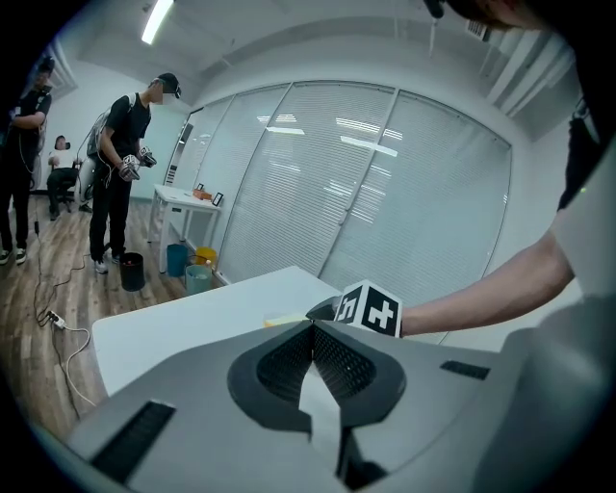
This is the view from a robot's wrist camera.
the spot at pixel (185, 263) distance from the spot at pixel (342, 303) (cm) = 163
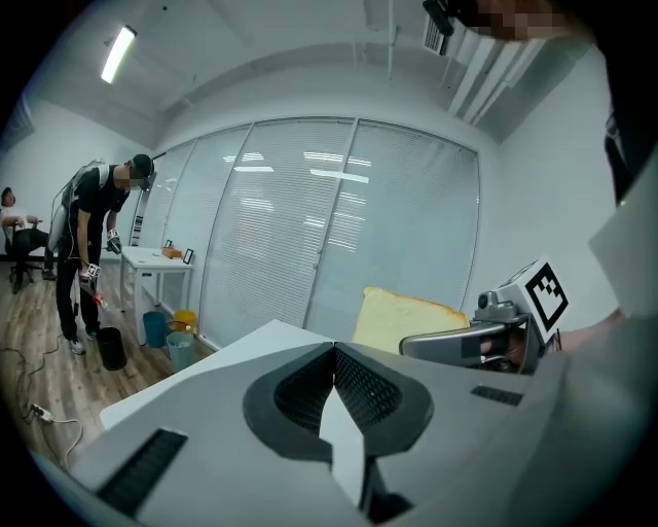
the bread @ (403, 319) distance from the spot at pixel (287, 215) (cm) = 111
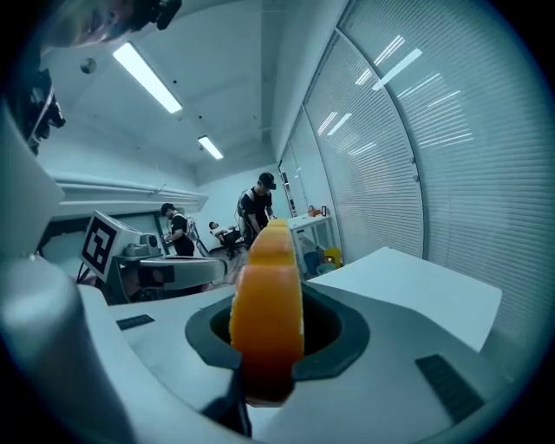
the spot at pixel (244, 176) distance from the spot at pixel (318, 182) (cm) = 319
